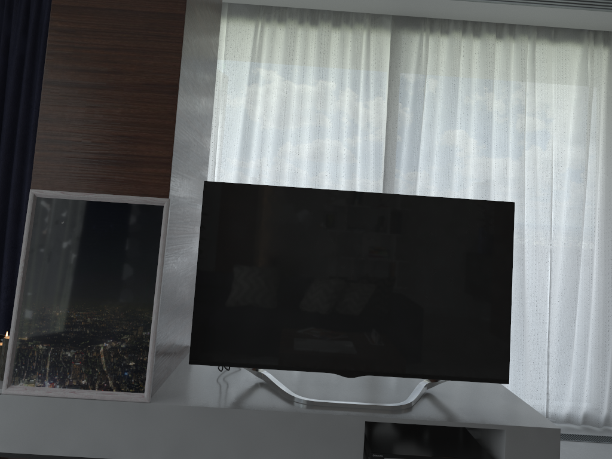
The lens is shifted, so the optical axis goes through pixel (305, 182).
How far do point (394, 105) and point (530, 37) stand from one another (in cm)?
104

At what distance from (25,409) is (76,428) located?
183 mm

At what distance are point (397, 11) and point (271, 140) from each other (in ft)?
3.80

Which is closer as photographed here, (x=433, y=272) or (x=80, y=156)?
(x=80, y=156)

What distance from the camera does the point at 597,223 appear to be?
3.48 metres

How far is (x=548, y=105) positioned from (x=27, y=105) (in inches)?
133

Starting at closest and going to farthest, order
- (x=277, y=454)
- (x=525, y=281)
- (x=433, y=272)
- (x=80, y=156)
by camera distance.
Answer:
(x=277, y=454) → (x=80, y=156) → (x=433, y=272) → (x=525, y=281)

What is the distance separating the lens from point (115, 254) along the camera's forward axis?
1873mm

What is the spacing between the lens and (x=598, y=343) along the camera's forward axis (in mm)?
3376

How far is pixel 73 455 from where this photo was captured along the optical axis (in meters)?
1.77

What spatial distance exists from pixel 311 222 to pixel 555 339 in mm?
2228

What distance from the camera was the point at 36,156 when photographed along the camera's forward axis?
191 centimetres

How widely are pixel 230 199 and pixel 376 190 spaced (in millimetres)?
1576

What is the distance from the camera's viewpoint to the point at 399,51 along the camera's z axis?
3.50 meters

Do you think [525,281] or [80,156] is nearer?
[80,156]

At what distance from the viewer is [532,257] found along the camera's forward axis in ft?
11.2

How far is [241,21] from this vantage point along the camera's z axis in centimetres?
352

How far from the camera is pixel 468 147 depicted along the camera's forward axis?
3.45 meters

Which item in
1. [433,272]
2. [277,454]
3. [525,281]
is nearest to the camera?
[277,454]

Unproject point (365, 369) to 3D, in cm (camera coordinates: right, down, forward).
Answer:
(23, 72, 202)

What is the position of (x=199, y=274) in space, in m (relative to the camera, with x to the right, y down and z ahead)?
(-0.41, 0.35, 2.04)

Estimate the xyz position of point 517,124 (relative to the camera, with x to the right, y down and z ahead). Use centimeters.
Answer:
(139, -38, 347)

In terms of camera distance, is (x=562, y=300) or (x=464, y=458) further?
(x=562, y=300)
